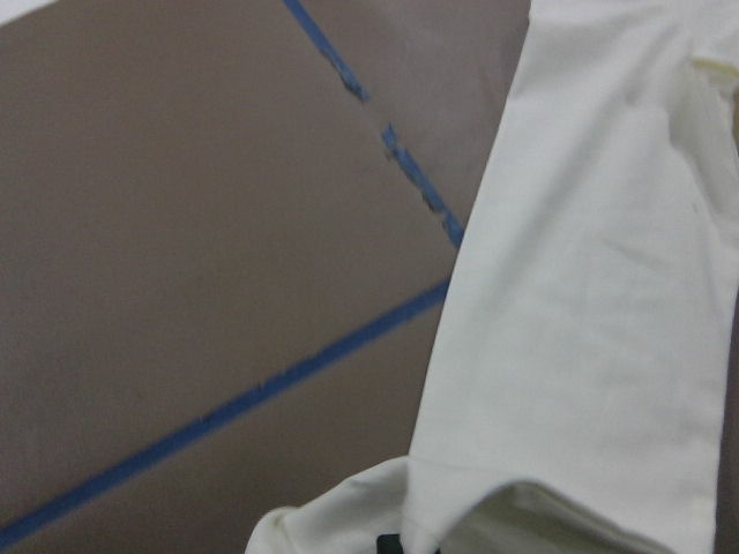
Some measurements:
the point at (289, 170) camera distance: 35.0 cm.
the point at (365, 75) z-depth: 37.9 cm.
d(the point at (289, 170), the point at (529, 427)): 21.3 cm.
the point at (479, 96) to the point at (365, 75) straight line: 8.2 cm.
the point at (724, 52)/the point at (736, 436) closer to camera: The point at (736, 436).
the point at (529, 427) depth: 25.6 cm.
